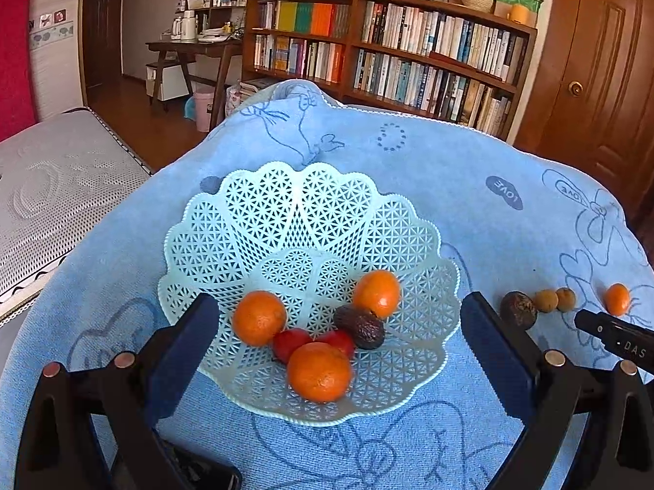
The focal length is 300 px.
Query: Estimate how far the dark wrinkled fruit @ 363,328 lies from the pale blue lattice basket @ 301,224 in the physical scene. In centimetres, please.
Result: 12.2 centimetres
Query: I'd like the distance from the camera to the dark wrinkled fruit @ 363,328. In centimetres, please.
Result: 19.0 centimetres
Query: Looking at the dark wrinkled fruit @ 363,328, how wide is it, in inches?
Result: 0.8 inches
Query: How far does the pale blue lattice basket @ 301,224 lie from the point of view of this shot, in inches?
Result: 11.0 inches
